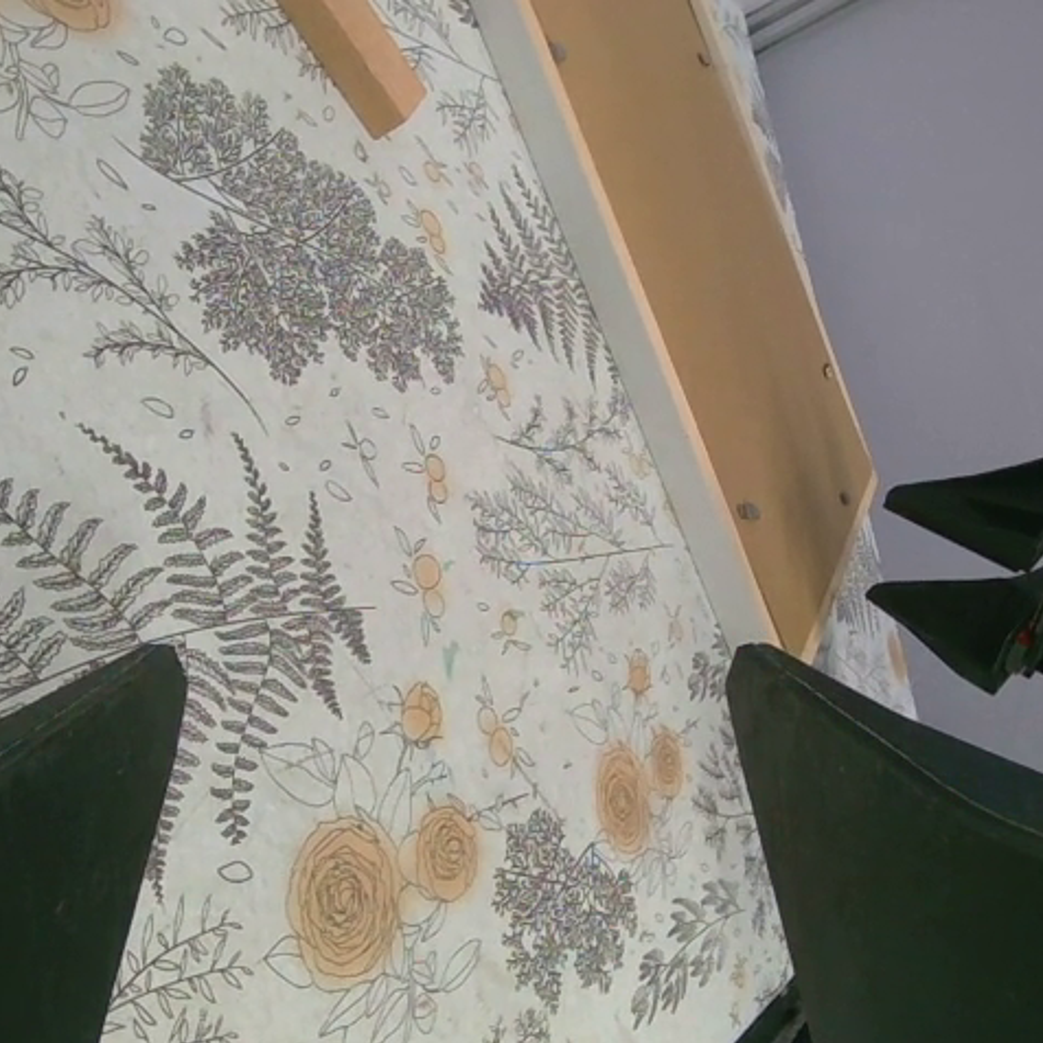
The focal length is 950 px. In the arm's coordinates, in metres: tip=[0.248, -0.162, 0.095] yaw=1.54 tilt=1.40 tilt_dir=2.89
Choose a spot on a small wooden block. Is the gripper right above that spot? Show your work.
Small wooden block: pixel (356, 64)
Spot straight below the gripper: (135, 728)
Error right in the image ≈ 0.033 m
Error up in the image ≈ 0.222 m
Image right, in the arm's axes = (cos(yaw), sin(yaw)) = (cos(1.54), sin(1.54)) = (0.031, 1.000)
Image up, in the arm's axes = (-sin(yaw), cos(yaw)) = (-1.000, 0.031)
Move = error right × image right + error up × image up = 0.033 × (0.031, 1.000) + 0.222 × (-1.000, 0.031) = (-0.221, 0.040) m
Goal = tip + move = (0.248, -0.162) + (-0.221, 0.040) = (0.027, -0.122) m
Length of the move = √((-0.221)² + 0.040²) = 0.225 m
Lined up (within 0.02 m)? 0.225 ≥ 0.02, so no
